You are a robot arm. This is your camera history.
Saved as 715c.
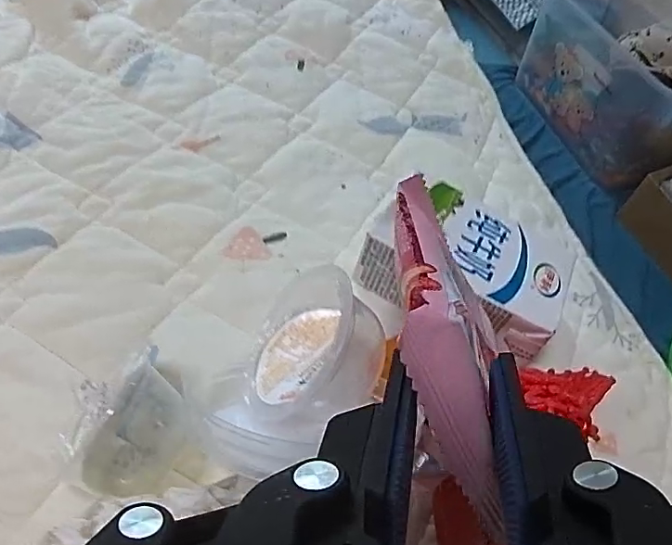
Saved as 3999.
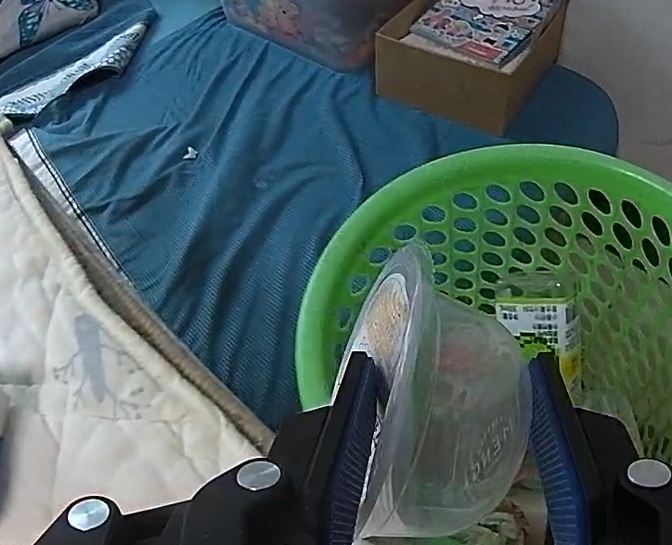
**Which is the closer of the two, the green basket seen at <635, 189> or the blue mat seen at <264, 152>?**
green basket

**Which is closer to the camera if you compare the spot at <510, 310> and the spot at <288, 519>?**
spot at <288, 519>

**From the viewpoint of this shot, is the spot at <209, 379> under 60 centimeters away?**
yes

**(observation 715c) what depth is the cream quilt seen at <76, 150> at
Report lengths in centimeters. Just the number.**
32.4

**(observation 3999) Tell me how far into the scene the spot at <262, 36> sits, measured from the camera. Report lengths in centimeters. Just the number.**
96.7

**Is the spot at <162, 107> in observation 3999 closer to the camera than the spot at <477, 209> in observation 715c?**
no

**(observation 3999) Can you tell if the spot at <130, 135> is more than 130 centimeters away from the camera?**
no

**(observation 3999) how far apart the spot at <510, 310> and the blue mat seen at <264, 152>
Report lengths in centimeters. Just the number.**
49.3

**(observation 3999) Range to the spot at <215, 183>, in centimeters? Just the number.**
74.8

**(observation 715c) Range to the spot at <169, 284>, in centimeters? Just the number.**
28.4

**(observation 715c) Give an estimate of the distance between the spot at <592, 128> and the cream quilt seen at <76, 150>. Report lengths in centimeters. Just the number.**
93.0

